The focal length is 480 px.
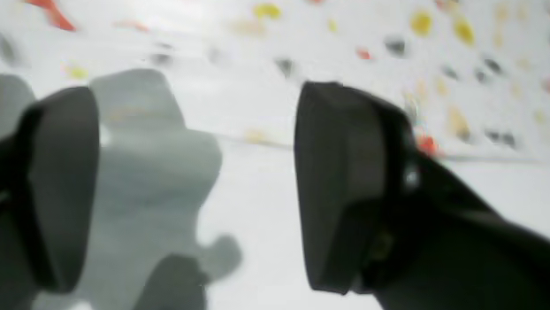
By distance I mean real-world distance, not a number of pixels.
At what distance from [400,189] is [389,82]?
155 mm

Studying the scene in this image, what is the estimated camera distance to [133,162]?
166 millimetres

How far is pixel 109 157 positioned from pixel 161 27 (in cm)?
5.6

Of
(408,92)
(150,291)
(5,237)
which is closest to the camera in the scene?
(5,237)

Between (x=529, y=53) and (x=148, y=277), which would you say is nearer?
(x=148, y=277)

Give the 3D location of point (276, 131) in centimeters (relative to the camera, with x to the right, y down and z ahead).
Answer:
(0.0, -0.9, 19.5)

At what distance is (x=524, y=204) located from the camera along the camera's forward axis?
24.6 centimetres

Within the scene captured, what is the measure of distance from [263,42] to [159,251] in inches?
3.80

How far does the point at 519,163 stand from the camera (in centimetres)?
25.1

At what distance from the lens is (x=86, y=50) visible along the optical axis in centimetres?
16.8

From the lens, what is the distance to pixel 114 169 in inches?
6.40

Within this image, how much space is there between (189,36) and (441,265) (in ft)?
0.468

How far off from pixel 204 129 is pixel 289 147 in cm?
3.6

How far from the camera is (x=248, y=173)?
185 millimetres

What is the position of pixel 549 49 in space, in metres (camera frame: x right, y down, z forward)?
(0.146, -0.057, 0.281)

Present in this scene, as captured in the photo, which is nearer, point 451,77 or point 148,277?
point 148,277

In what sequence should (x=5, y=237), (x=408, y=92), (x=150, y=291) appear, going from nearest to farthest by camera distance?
(x=5, y=237) → (x=150, y=291) → (x=408, y=92)

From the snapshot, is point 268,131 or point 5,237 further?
point 268,131

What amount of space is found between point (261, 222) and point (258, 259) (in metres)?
0.014

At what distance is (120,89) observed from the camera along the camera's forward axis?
170mm

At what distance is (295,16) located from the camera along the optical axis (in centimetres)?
21.3

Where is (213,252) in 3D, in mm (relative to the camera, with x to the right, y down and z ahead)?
(-23, 35, 172)

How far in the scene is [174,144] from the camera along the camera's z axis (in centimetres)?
17.5
